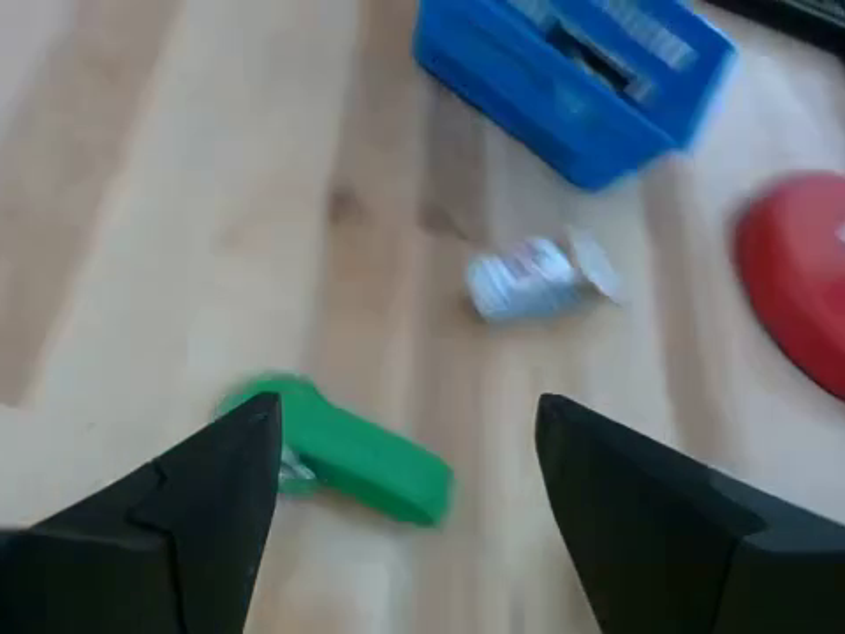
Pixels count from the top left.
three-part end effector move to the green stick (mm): 13 to the left, 47 down, 55 forward
